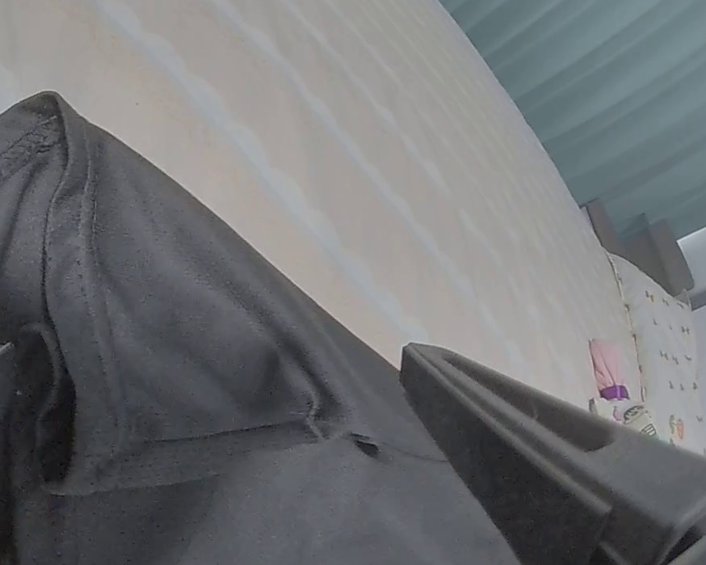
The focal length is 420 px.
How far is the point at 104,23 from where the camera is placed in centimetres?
13.2

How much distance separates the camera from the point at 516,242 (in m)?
0.48

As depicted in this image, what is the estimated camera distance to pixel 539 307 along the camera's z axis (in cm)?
47.0

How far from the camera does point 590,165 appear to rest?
1.53 meters

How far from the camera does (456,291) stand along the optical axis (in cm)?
30.8

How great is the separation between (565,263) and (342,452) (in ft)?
2.10

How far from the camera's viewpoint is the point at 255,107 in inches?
7.69

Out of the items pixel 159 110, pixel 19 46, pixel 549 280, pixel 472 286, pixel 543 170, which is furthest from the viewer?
pixel 543 170

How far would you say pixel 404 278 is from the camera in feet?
0.84

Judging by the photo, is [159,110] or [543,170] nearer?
[159,110]

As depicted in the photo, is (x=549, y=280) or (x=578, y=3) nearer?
(x=549, y=280)

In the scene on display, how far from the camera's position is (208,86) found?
172mm

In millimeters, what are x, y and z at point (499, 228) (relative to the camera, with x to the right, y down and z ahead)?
(152, -49, 446)

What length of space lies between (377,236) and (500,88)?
33.27 inches

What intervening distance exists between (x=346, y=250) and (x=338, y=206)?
0.082 feet

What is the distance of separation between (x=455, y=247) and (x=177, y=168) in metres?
0.23

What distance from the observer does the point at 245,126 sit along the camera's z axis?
7.27 inches

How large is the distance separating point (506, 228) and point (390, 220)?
9.68 inches

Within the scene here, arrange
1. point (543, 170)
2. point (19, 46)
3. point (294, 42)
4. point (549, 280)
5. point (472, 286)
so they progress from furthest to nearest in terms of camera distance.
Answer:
point (543, 170), point (549, 280), point (472, 286), point (294, 42), point (19, 46)

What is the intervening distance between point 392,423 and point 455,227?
19.9 centimetres

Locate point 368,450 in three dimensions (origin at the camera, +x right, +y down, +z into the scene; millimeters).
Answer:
(8, 66, 172)

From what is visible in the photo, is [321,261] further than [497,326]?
No

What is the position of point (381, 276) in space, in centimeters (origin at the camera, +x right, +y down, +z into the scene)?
(1.5, -0.3, 23.8)
